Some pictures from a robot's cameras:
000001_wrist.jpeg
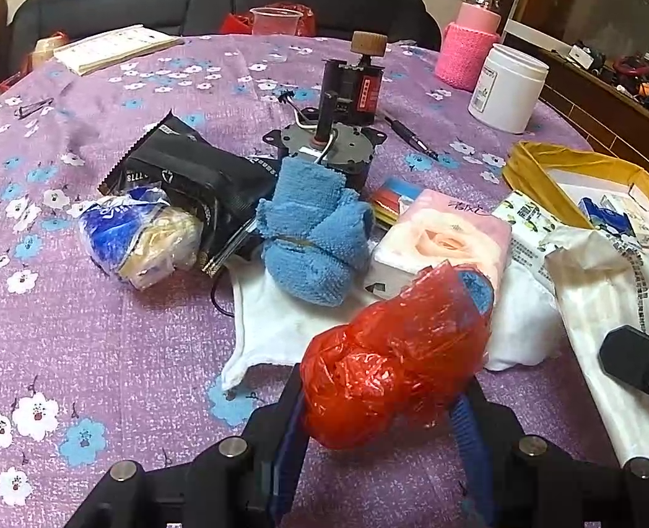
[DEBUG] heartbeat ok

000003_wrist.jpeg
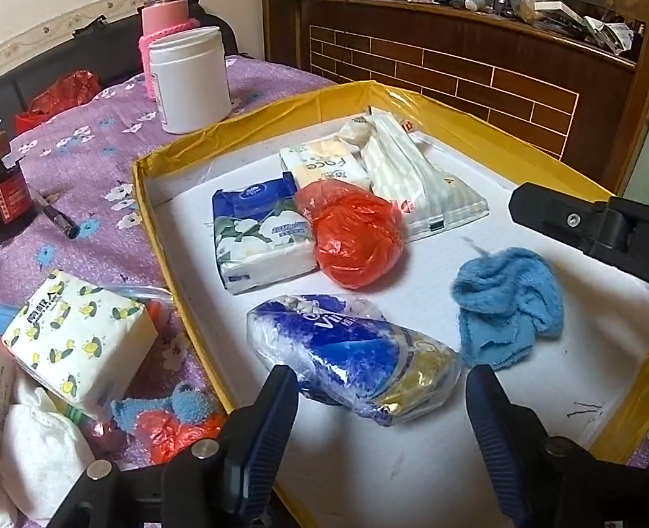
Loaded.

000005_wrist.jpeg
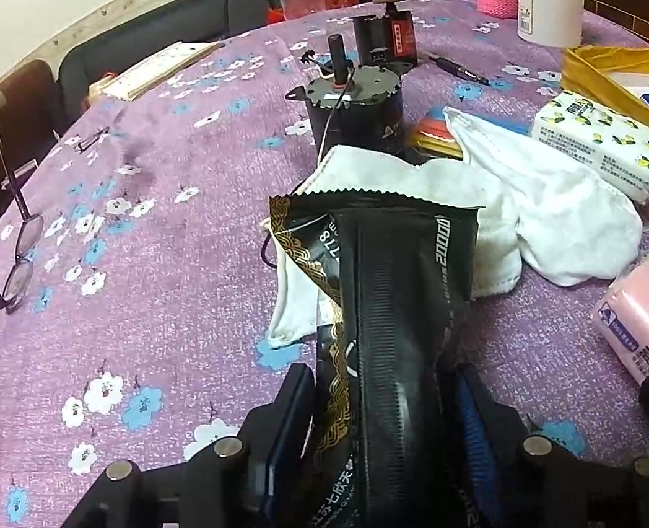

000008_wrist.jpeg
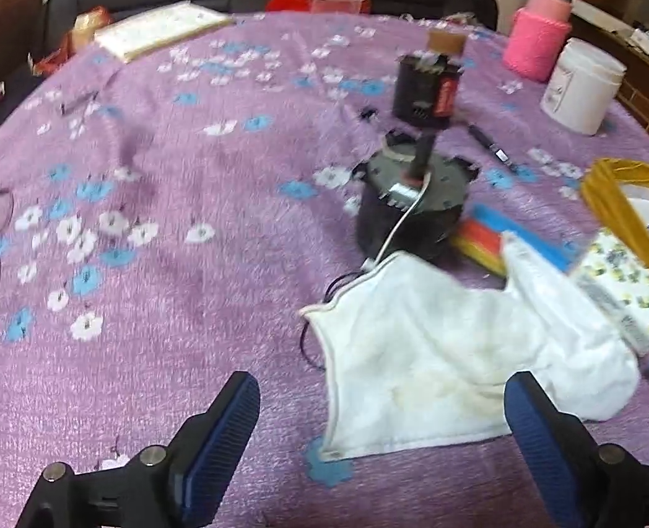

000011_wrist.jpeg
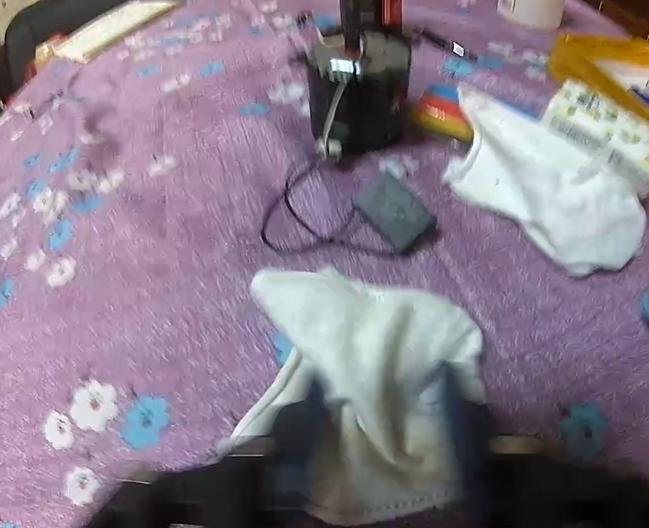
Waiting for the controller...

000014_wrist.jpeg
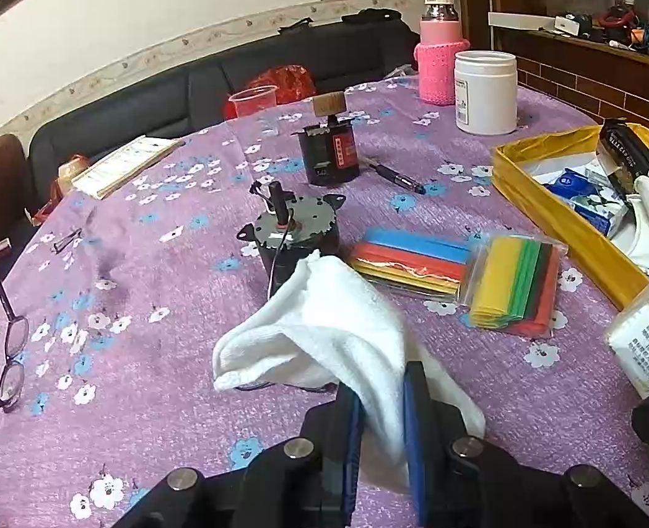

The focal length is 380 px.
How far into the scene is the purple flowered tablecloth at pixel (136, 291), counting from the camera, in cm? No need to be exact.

32 cm

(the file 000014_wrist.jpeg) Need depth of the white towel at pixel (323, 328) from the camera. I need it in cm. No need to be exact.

12 cm

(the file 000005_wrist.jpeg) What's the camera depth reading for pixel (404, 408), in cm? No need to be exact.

8 cm

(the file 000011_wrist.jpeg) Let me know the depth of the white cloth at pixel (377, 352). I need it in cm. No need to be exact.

12 cm

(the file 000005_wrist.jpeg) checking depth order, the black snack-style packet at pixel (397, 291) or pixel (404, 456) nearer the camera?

Pixel (404, 456)

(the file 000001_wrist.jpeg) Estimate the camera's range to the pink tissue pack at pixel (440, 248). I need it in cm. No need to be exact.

16 cm

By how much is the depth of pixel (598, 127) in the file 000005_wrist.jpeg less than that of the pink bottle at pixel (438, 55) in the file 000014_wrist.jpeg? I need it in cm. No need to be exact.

37 cm

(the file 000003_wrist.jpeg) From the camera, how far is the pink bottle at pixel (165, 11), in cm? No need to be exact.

40 cm

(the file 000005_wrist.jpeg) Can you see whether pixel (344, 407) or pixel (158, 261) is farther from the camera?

Pixel (158, 261)

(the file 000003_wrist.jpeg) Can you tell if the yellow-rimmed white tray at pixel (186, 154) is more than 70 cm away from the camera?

No

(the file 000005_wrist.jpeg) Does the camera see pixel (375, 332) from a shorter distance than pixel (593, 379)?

Yes

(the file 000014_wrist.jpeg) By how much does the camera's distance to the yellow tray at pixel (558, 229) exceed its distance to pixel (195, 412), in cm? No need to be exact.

4 cm

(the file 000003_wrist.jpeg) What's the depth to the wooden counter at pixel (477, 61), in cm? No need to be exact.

74 cm

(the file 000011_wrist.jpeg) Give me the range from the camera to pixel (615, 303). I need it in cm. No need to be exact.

14 cm

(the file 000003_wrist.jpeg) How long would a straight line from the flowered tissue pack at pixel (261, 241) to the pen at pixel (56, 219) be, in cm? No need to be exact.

22 cm

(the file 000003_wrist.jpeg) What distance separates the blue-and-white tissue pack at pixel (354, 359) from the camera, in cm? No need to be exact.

13 cm

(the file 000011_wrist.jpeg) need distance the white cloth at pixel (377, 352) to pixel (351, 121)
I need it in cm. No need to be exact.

13 cm

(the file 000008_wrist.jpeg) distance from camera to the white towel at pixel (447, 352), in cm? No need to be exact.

16 cm

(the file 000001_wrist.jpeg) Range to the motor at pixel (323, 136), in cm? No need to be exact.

20 cm

